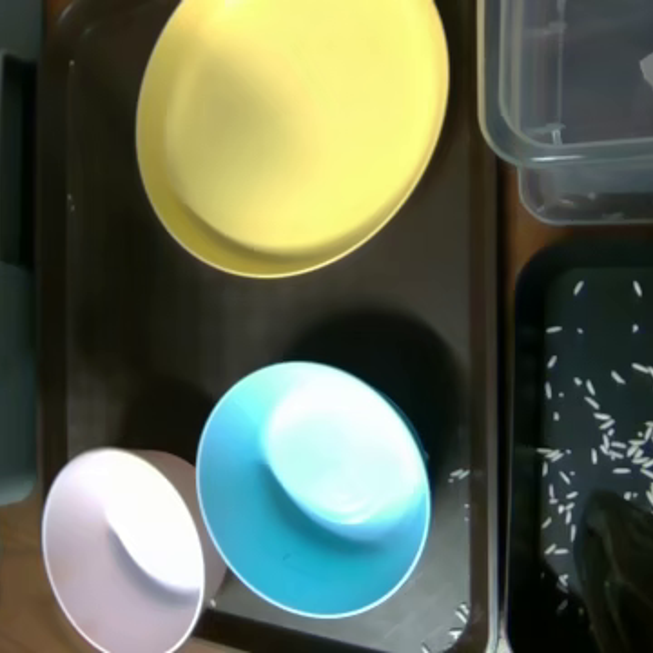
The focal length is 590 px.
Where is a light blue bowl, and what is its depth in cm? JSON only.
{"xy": [312, 477], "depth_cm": 32.4}
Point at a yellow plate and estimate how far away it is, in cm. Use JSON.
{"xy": [292, 100], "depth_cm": 32.9}
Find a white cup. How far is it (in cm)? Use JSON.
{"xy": [135, 570], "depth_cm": 38.0}
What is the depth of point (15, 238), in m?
0.41
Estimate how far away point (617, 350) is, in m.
0.26
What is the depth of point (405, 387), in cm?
30.2
